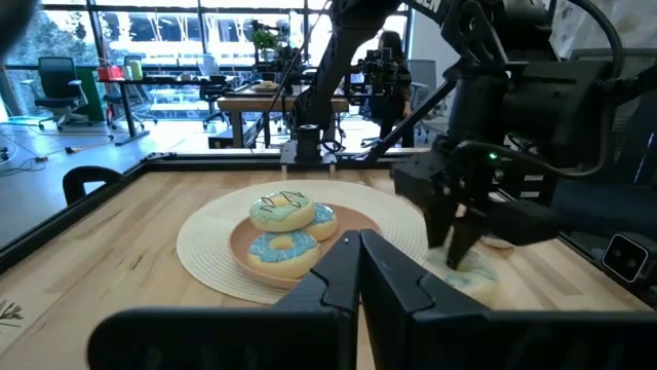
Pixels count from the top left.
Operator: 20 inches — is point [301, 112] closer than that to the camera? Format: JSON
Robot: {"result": false}
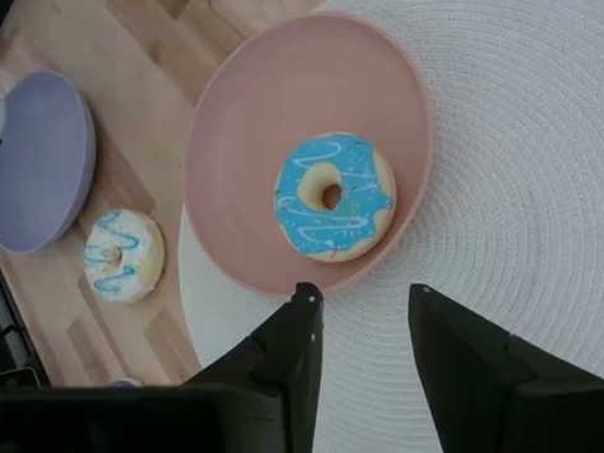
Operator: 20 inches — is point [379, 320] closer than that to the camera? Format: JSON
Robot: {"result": true}
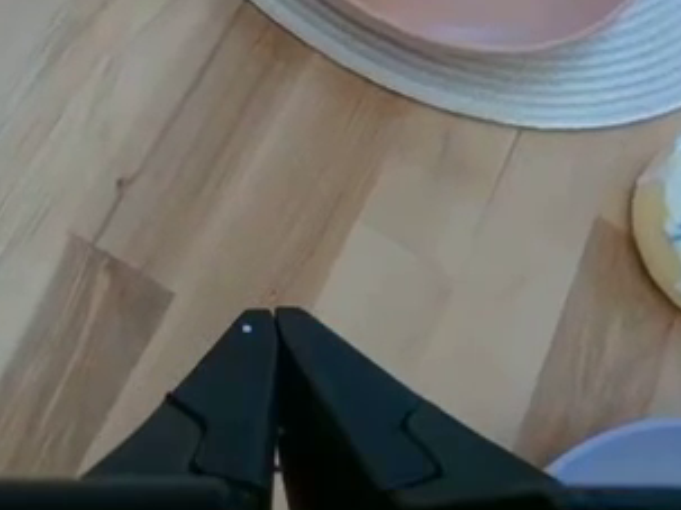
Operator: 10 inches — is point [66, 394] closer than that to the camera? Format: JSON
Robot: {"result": true}
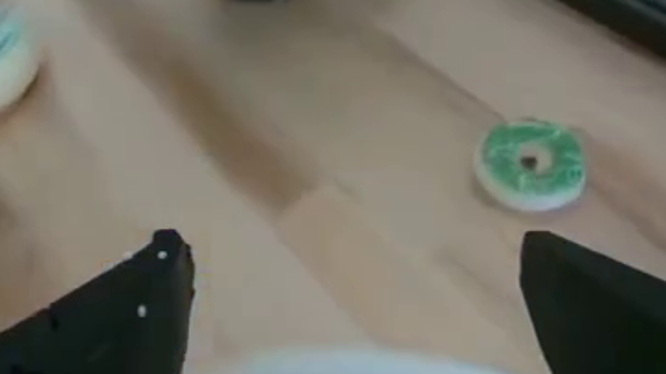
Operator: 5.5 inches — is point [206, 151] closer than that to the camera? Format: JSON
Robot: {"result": false}
